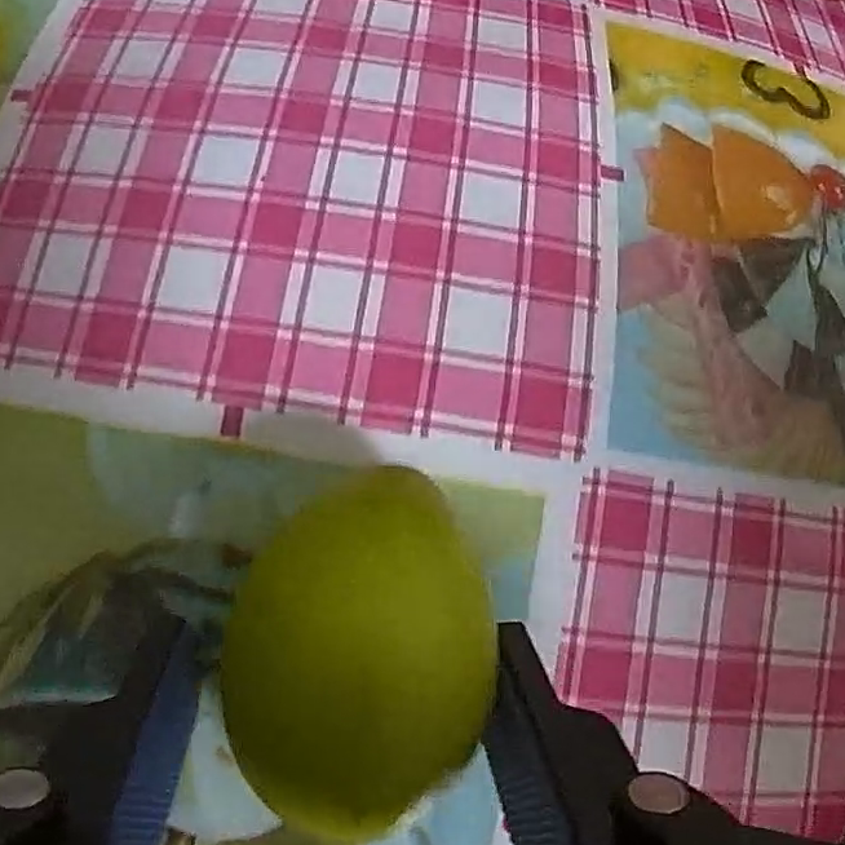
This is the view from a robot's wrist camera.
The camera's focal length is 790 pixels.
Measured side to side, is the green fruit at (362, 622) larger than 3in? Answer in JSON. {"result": false}
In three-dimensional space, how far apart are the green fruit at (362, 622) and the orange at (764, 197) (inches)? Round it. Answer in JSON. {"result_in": 5}
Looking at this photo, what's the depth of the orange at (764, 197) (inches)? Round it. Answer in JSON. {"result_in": 6}
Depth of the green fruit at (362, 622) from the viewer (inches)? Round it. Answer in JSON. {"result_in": 4}
